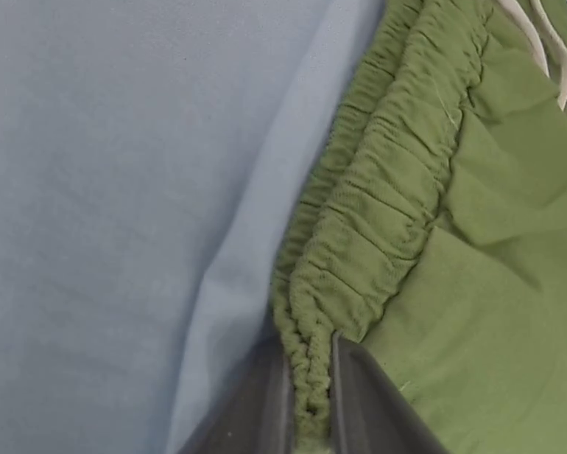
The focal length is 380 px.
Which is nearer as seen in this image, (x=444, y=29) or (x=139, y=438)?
(x=139, y=438)

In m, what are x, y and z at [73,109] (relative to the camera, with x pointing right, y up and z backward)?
(-0.038, 0.019, -0.061)

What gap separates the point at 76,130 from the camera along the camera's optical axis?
0.062 meters

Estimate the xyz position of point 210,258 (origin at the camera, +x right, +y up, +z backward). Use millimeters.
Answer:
(-15, -7, -78)

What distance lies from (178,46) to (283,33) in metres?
0.030

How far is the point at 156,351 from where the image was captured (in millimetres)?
70

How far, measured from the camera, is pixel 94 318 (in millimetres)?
64

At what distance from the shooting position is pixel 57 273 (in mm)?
60

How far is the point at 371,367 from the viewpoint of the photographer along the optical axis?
8.3cm

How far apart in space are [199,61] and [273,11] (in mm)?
27

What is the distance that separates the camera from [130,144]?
0.222ft

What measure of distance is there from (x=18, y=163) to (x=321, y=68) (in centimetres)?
7.6

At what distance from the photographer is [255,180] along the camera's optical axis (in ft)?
0.282

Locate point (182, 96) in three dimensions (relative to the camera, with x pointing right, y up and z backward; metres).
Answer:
(-0.021, 0.026, -0.074)

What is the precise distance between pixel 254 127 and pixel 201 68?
0.058ft

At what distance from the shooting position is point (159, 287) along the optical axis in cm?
7.1

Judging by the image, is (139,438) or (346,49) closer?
(139,438)

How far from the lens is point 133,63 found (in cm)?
6.8

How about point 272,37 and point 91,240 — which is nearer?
point 91,240

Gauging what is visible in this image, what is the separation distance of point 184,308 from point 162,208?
20 mm

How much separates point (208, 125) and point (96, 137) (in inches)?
0.91
